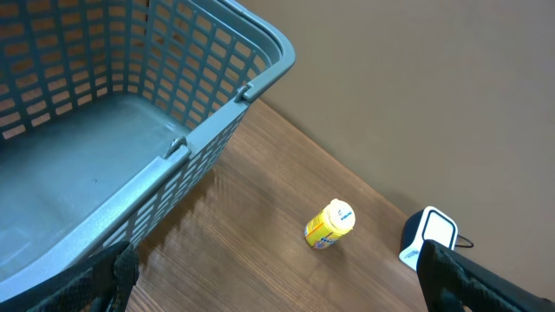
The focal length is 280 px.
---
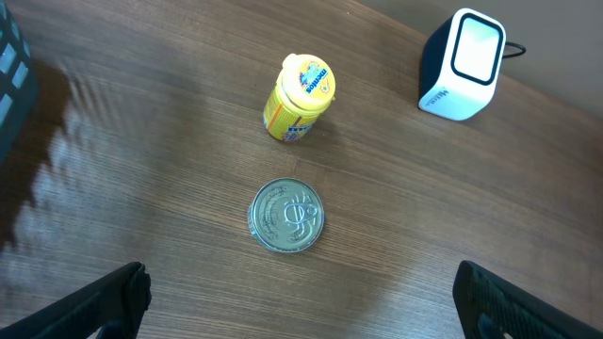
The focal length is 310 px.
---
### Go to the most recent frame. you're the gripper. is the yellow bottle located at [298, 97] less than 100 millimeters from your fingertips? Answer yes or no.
no

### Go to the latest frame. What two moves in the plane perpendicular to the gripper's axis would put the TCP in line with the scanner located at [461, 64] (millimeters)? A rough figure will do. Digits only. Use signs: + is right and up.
(+209, +22)

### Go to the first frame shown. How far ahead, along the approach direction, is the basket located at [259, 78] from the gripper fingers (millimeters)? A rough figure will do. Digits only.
230

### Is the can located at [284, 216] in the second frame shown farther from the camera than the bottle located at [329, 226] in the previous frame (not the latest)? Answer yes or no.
no

